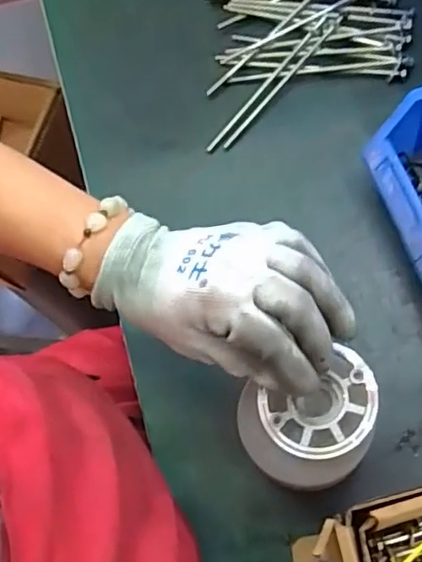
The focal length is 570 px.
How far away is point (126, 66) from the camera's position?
570 millimetres

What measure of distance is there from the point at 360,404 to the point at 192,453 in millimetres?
141

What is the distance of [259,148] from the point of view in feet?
1.696

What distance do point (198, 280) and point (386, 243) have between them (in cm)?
21.7

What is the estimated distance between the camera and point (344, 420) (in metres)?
0.332

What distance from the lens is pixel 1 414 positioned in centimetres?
23.9

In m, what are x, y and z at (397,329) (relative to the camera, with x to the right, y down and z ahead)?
(0.145, 0.038, 0.429)

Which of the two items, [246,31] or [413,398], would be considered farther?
[246,31]

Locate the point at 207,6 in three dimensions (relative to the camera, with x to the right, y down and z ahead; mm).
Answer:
(2, -243, 578)

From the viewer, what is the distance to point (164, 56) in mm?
570

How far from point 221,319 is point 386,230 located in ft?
0.729

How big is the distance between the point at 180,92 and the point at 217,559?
397 mm

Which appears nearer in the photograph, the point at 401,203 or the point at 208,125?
the point at 401,203

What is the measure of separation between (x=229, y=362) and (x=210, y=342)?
17 millimetres

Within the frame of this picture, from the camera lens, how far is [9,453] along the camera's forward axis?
0.753ft

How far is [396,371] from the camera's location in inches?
16.23

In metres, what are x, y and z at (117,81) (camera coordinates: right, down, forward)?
(-0.078, -0.171, 0.565)

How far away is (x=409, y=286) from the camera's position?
441mm

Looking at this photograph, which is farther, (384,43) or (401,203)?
(384,43)

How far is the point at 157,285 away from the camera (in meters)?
0.315

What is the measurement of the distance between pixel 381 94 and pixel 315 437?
1.063 ft
